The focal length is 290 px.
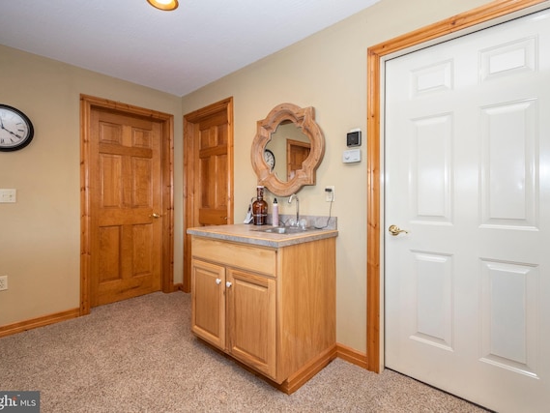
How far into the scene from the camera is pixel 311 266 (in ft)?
5.96

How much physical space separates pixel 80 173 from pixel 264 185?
1.83 meters

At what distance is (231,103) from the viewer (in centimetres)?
283

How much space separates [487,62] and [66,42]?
9.76 feet

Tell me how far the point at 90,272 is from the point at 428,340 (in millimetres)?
3030

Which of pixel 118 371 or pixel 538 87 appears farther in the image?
pixel 118 371

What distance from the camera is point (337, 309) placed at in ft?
6.63

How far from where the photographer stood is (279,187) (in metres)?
2.34

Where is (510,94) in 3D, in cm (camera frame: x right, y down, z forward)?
(119, -56, 142)

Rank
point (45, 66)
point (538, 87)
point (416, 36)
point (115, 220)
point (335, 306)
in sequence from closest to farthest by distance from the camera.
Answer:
point (538, 87) → point (416, 36) → point (335, 306) → point (45, 66) → point (115, 220)

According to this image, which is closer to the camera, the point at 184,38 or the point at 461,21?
the point at 461,21

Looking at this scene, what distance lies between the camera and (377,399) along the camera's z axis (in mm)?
1578

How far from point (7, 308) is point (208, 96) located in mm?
2633

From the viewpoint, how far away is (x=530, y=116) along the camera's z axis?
1.37 m

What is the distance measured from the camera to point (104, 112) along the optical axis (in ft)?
10.1

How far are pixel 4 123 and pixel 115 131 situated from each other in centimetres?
91

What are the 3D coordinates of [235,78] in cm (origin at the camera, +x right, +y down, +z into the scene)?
(-38, -124, 281)

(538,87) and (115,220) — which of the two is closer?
(538,87)

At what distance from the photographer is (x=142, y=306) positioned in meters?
3.06

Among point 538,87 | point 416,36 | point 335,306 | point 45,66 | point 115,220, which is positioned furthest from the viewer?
point 115,220

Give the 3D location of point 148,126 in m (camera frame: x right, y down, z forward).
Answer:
(-1.48, -0.94, 3.41)

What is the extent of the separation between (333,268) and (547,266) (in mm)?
1123

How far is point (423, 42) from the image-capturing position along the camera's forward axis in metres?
1.64
